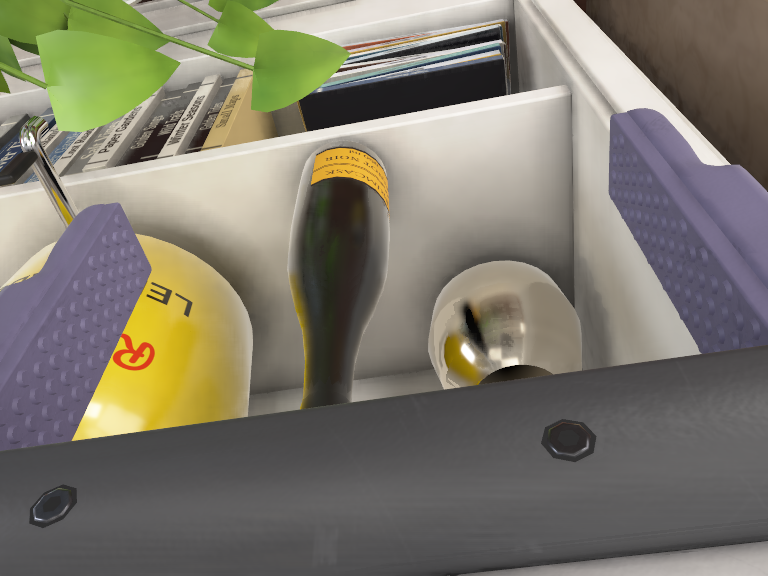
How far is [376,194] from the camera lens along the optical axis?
52.8 centimetres

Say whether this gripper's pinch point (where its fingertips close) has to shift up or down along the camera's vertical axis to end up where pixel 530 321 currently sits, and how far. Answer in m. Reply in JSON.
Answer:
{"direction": "down", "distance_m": 0.050}

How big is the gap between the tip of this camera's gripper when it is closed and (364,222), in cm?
33.3

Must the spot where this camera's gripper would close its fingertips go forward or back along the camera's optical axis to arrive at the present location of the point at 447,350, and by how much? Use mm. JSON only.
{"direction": "forward", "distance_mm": 437}

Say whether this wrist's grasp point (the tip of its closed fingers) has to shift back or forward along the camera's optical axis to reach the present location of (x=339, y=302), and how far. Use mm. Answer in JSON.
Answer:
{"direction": "forward", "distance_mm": 274}

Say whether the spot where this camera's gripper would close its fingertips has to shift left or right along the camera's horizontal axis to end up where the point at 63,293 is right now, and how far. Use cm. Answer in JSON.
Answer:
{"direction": "left", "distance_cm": 5.6}

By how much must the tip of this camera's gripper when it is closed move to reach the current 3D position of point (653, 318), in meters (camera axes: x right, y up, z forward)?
(0.182, -0.041, 0.279)

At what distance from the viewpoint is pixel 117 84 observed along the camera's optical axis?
38.8 cm

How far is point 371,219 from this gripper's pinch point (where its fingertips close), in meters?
0.342

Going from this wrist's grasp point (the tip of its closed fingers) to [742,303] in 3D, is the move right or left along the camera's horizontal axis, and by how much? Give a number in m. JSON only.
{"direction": "right", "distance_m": 0.054}

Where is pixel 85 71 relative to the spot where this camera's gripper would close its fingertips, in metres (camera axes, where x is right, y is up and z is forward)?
(-0.166, 0.102, 0.221)

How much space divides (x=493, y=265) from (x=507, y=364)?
0.110 meters

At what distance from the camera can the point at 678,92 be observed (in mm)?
666

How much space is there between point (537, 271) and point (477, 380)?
130 millimetres

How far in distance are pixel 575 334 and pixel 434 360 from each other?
131 millimetres

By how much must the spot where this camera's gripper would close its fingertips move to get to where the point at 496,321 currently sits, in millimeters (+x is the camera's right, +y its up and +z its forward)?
(102, -50, 413)

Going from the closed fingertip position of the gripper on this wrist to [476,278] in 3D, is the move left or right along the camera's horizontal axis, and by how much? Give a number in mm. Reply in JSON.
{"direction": "right", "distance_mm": 91}

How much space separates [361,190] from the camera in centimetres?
51.5

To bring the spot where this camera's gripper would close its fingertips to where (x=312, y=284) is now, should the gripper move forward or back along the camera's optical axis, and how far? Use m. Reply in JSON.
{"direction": "forward", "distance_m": 0.286}

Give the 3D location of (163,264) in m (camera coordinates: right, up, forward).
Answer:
(-0.193, 0.021, 0.570)
